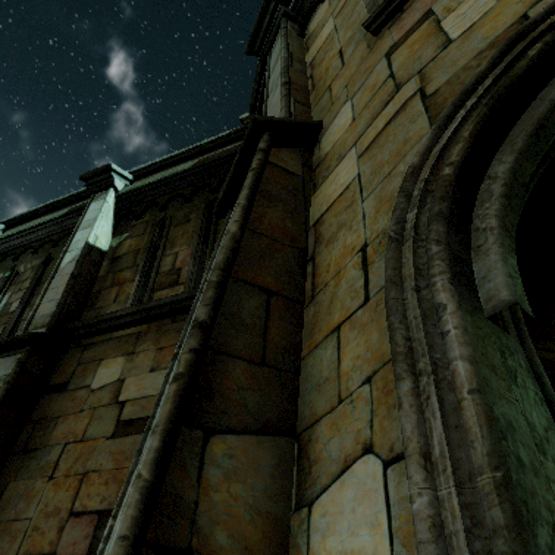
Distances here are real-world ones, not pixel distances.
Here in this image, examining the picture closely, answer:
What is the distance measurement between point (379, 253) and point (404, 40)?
228 cm

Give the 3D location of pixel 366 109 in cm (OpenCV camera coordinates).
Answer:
(65, -126, 387)

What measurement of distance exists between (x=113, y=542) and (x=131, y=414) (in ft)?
12.3

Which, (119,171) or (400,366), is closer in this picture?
(400,366)

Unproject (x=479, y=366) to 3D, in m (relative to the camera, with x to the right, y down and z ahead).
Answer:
(0.67, 0.31, 1.65)

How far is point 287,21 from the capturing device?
24.3 feet

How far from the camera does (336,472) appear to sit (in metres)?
1.84

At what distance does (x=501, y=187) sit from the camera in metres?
2.35

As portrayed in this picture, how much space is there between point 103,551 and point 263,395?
3.66 ft

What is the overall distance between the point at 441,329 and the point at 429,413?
0.33 m

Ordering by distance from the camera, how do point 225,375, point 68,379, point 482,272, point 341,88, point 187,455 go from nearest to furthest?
1. point 187,455
2. point 482,272
3. point 225,375
4. point 341,88
5. point 68,379

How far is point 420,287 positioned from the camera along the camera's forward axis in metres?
1.97

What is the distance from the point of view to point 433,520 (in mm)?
1248

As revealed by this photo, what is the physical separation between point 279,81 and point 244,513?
5.30 metres

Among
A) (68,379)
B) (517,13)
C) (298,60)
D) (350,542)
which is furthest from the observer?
(298,60)

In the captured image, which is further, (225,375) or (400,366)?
(225,375)

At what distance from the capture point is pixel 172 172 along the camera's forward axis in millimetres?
9001

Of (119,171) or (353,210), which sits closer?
(353,210)

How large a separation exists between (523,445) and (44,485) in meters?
4.75

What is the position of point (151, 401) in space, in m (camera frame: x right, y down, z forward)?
(-1.42, 1.40, 5.05)

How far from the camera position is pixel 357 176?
3.31 m

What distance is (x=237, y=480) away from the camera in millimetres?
1936

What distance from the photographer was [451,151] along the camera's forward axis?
93.9 inches
